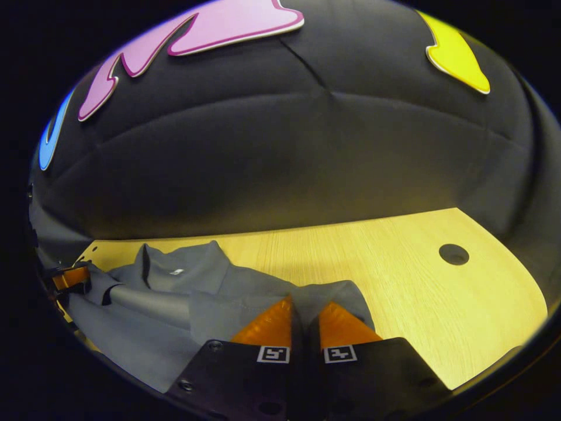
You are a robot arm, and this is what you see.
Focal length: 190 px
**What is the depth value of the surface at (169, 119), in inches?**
6.6 inches

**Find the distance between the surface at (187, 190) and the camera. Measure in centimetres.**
24.6 centimetres

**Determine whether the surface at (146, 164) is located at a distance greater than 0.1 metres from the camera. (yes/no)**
yes

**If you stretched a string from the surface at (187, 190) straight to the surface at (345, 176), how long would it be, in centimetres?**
22.1 centimetres

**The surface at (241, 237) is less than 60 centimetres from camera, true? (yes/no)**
yes

